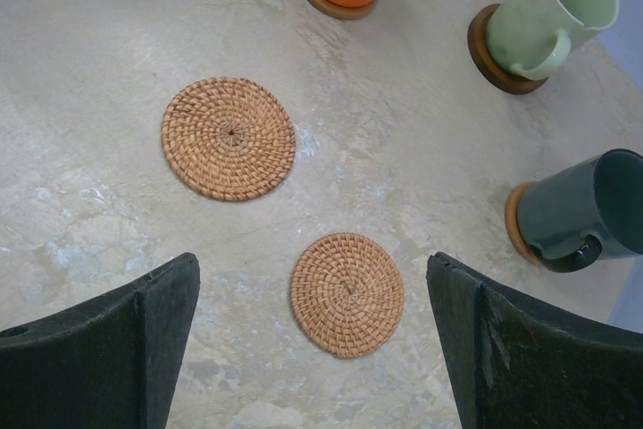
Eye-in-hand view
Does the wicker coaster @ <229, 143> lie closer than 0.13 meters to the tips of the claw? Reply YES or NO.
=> NO
